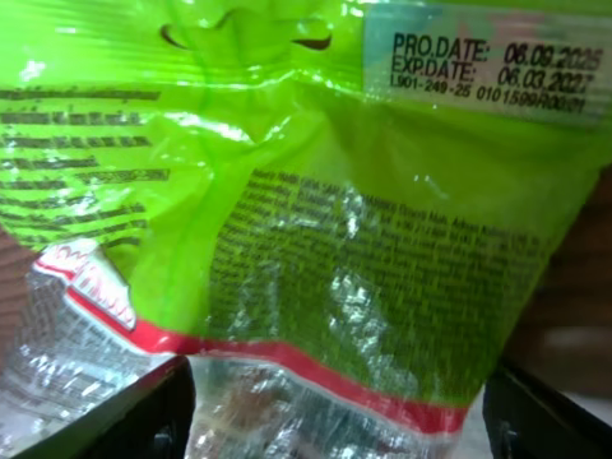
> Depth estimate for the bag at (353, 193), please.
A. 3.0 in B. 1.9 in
A
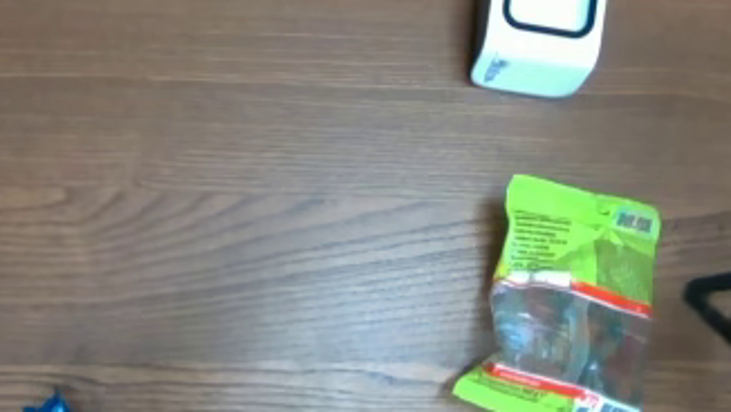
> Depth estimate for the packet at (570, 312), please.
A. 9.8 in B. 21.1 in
B
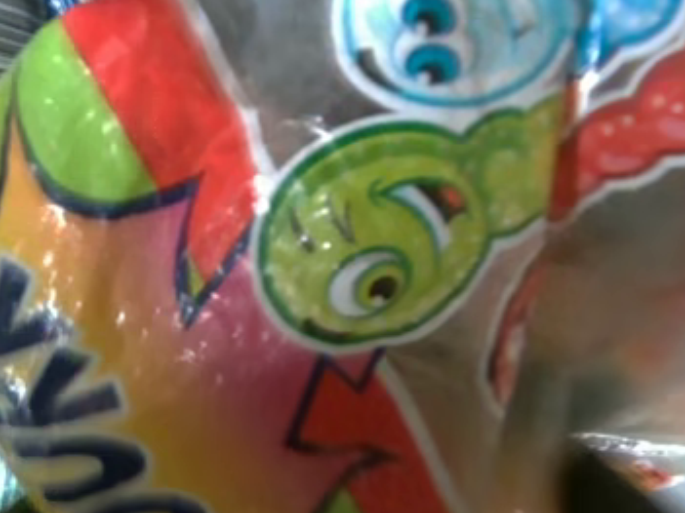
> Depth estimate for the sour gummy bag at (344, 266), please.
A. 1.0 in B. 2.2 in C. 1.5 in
B
